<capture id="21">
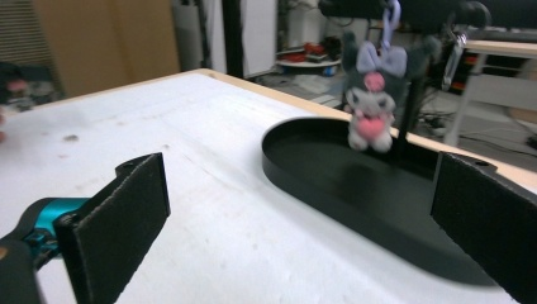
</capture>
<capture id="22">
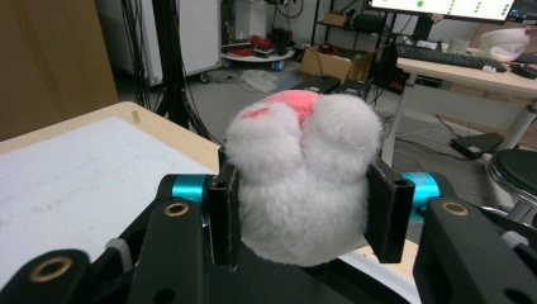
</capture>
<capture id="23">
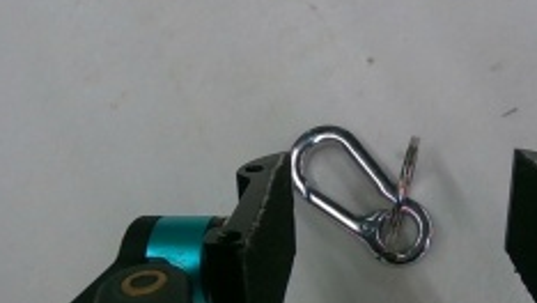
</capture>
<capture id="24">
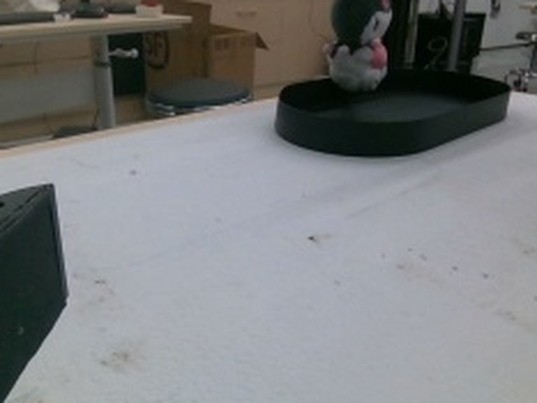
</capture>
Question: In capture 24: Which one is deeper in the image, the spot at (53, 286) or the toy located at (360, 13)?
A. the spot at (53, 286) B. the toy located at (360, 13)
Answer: B

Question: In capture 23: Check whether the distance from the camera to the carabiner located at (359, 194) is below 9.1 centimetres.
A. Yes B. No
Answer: B

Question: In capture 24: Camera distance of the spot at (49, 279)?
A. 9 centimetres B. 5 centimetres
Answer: A

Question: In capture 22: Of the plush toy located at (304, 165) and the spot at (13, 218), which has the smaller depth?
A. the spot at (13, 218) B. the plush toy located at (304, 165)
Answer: B

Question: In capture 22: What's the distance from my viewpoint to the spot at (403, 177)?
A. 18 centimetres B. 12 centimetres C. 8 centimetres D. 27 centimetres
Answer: C

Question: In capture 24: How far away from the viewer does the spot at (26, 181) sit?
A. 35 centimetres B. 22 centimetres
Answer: A

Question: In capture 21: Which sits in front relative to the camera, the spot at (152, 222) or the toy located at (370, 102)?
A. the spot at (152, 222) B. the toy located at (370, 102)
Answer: A

